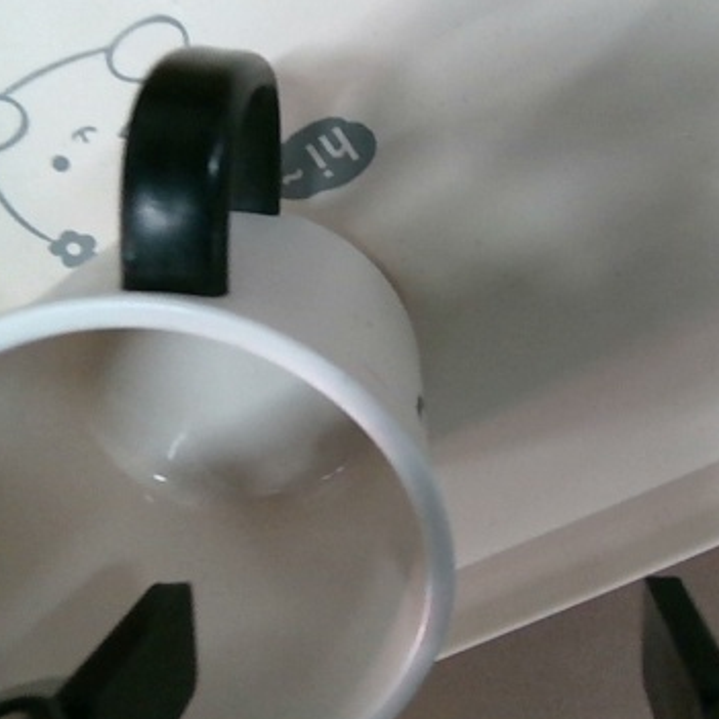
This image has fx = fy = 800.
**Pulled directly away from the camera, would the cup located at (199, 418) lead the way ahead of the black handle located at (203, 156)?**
yes

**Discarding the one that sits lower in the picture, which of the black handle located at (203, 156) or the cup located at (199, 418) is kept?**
the black handle

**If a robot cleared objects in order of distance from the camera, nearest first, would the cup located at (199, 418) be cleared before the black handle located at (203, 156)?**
no

